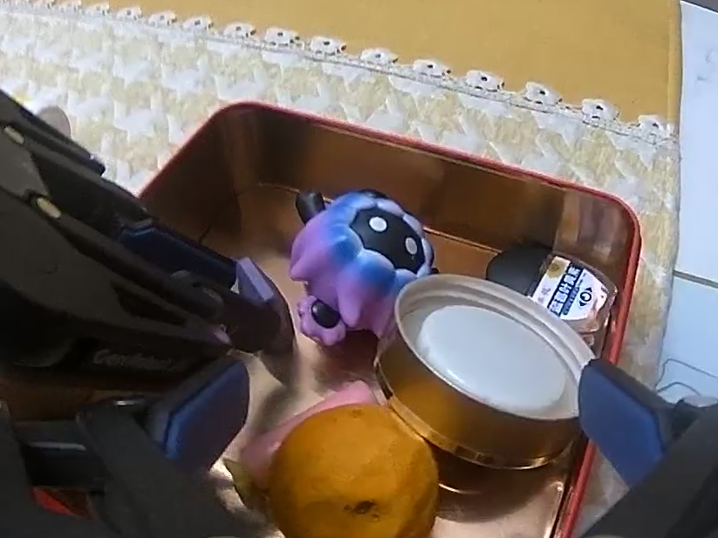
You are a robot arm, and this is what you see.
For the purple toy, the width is fifty-three millimetres.
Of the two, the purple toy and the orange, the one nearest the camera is the orange.
